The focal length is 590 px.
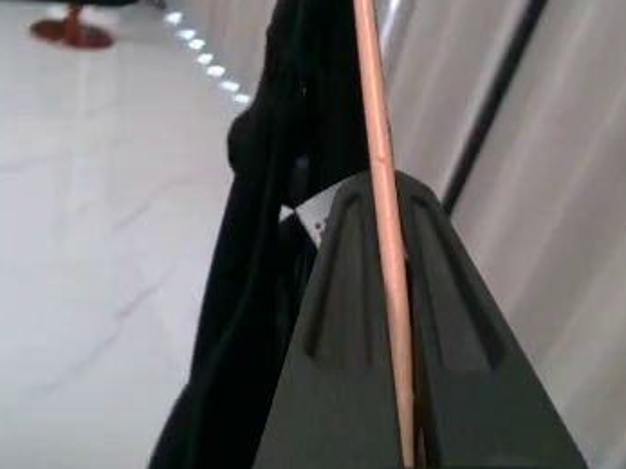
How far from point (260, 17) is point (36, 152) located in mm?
1073

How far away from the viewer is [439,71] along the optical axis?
1.614 metres

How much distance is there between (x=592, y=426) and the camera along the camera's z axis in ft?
4.444

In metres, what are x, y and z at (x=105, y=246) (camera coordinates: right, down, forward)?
(-0.581, 0.031, 1.663)

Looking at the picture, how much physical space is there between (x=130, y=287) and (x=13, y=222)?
0.419 metres

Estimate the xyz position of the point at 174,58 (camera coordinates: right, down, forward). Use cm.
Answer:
(-67.4, -85.9, 282.6)

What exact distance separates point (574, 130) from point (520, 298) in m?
0.447

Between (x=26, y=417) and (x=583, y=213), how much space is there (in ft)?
4.159

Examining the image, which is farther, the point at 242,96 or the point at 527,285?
the point at 242,96

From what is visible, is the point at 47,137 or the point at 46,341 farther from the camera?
the point at 47,137

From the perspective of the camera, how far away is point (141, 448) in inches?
47.44

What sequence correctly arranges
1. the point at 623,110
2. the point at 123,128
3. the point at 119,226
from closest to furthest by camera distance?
the point at 623,110
the point at 119,226
the point at 123,128

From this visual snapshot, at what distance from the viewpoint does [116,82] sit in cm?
249.2

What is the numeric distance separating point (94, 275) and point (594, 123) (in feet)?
4.209

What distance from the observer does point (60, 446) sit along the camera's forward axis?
46.39 inches

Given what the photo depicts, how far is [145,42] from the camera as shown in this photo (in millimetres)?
2903

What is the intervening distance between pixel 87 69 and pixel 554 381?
7.295ft

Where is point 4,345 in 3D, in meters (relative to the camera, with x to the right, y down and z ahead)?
(-0.690, 0.247, 1.340)

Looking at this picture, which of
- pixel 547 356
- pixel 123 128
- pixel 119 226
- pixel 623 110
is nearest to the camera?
pixel 623 110

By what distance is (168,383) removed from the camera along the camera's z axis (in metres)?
1.349

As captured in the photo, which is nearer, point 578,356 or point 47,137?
point 578,356

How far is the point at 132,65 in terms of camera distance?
2656 millimetres

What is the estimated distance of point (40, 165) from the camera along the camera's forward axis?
191.6cm
